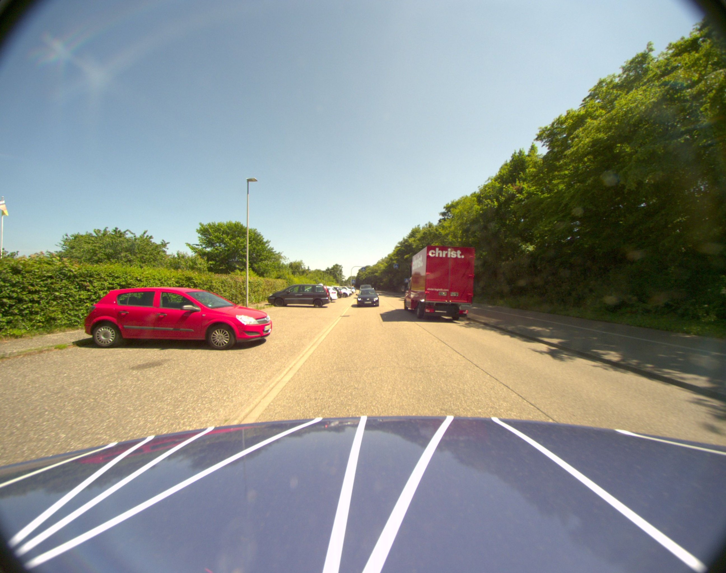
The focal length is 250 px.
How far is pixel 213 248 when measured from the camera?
3072 centimetres

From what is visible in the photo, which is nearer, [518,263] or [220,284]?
[220,284]

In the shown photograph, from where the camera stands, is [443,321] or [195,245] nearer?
[443,321]

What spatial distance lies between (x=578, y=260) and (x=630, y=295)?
4144mm

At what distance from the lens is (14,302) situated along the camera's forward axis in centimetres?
620

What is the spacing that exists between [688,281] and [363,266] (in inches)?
1894

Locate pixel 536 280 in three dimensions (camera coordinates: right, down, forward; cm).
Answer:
(1096, -59, 1626)

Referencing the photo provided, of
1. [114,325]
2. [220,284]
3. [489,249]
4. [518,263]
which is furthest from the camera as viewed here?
[489,249]

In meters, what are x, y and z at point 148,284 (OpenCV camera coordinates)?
(-8.30, -0.18, 9.78)

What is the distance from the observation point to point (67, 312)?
7.23 meters

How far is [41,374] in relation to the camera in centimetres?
461

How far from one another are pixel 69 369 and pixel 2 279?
3329 mm

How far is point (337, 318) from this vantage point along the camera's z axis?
14129 mm

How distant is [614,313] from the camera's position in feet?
35.6

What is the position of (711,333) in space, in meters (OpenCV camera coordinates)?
(10.01, 1.26, 7.35)

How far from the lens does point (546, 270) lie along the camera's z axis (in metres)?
15.0

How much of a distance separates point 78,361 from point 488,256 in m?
22.0

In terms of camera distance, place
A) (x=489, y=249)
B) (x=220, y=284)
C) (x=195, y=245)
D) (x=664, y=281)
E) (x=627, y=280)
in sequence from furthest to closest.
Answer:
(x=195, y=245) > (x=489, y=249) > (x=220, y=284) > (x=627, y=280) > (x=664, y=281)

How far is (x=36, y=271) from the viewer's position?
6708 mm

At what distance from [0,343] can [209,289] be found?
7.88 m

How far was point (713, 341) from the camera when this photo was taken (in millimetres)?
6977

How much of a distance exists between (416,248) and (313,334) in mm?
38036

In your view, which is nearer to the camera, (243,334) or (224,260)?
(243,334)
